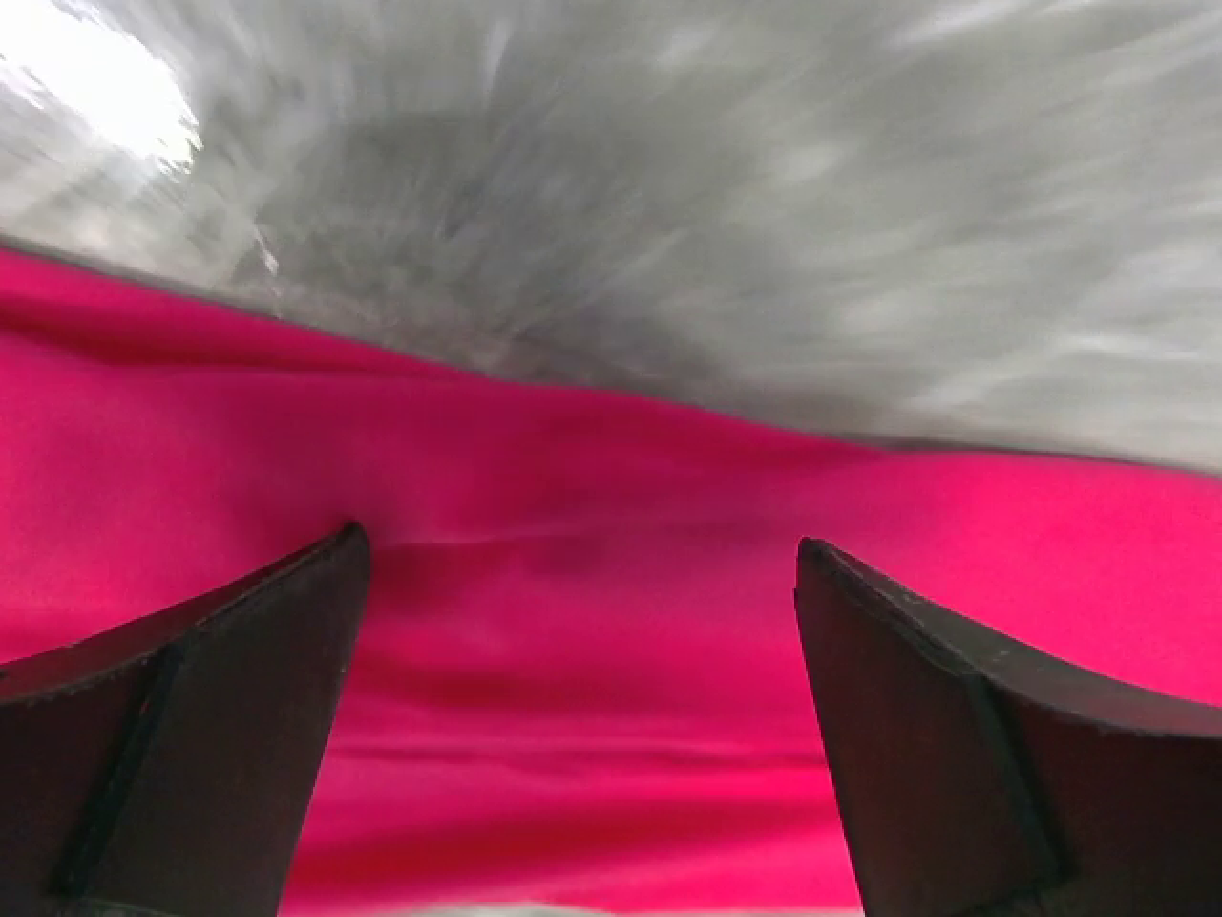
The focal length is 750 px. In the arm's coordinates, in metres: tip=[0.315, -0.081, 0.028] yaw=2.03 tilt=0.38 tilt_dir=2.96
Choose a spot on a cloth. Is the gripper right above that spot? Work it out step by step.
Cloth: at (575, 725)
Going straight down, the gripper lands at: (568, 518)
Offset right in the picture ≈ -0.001 m
Offset up in the picture ≈ -0.059 m
Picture right, in the arm's axes = (cos(yaw), sin(yaw)) = (cos(2.03), sin(2.03)) = (-0.443, 0.896)
Picture up, in the arm's axes = (-sin(yaw), cos(yaw)) = (-0.896, -0.443)
Move = offset right * picture right + offset up * picture up = -0.001 * (-0.443, 0.896) + (-0.059) * (-0.896, -0.443) = (0.053, 0.025) m
New position = tip + move = (0.315, -0.081) + (0.053, 0.025) = (0.368, -0.056) m
Distance to move = sqrt(0.053^2 + 0.025^2) = 0.059 m
Lined up (within 0.02 m)? 0.059 >= 0.02, so no
